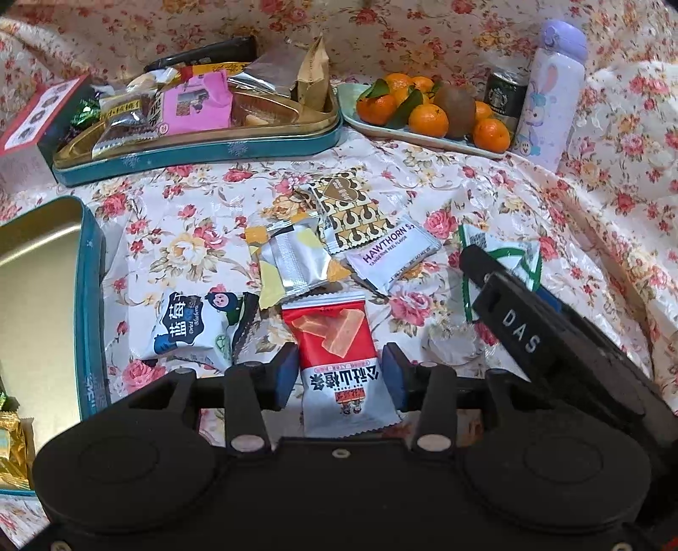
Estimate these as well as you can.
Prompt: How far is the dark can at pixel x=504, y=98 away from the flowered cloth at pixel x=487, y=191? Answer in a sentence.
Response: I get 16.2 cm.

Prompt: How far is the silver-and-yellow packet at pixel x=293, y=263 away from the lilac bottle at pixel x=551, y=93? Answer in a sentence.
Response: I get 32.8 cm.

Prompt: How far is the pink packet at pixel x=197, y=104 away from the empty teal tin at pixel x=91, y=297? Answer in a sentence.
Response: I get 19.0 cm.

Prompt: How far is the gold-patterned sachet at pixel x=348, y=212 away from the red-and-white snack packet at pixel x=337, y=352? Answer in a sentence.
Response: I get 9.8 cm.

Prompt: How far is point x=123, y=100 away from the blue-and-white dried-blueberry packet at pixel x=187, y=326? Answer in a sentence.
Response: I get 23.6 cm.

